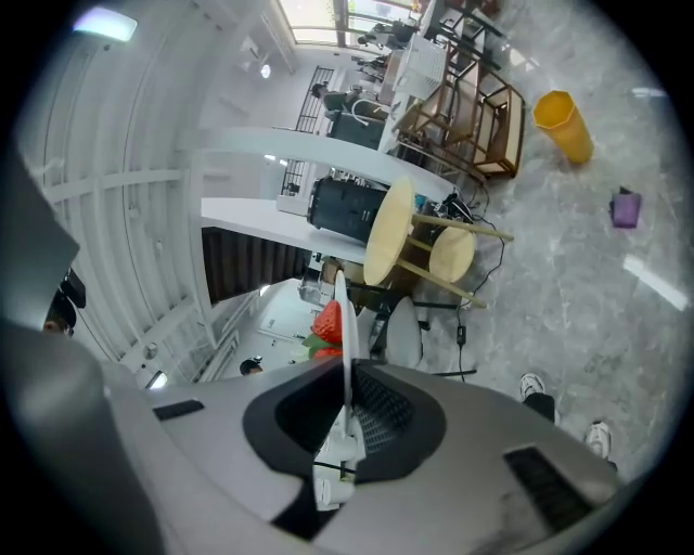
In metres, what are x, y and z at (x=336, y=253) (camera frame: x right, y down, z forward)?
(-0.095, -0.181, 1.355)

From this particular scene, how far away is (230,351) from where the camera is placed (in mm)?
2591

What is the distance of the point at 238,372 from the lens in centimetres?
244.7

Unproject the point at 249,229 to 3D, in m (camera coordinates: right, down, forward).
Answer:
(-0.920, -0.427, 1.371)

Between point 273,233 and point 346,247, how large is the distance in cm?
66.1

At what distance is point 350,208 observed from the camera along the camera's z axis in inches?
49.57

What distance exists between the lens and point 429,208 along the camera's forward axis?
3.012ft

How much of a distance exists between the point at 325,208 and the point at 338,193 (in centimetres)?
16.2

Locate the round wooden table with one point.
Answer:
(392,230)

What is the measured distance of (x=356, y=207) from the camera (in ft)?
4.118

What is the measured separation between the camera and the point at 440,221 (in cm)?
45.5

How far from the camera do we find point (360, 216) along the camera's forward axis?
4.247ft

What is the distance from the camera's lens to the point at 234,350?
8.828 ft

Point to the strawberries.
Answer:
(330, 323)
